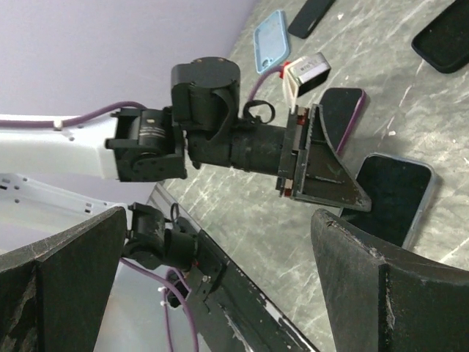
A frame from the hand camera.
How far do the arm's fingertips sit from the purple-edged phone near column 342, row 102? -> 0.349 meters
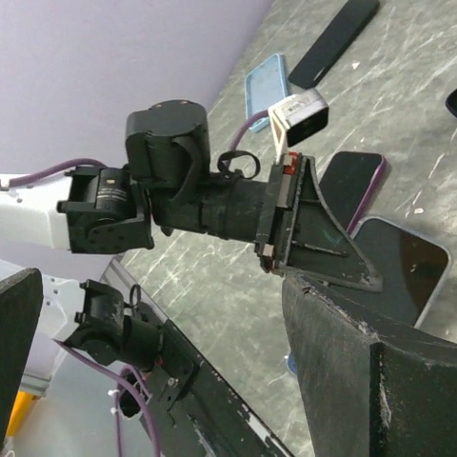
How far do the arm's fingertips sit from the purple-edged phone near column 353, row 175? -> 0.375 meters
